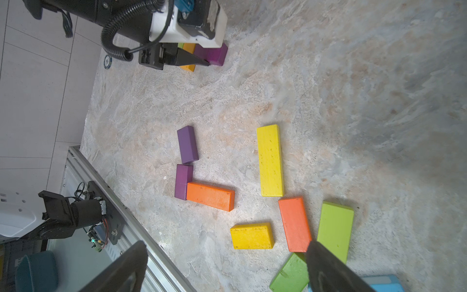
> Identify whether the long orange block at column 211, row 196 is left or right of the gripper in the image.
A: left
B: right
A
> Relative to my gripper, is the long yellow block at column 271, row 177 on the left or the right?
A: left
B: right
B
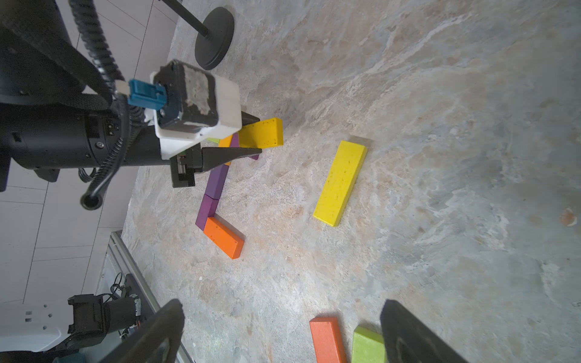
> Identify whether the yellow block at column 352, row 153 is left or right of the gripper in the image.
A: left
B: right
B
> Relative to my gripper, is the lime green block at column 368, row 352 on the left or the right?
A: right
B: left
A
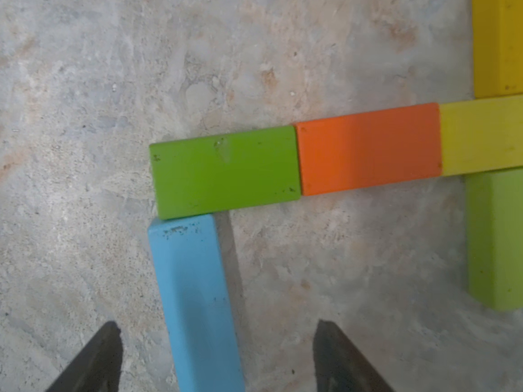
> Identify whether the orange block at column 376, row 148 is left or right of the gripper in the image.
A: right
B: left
A
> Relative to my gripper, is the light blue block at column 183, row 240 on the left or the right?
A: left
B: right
A
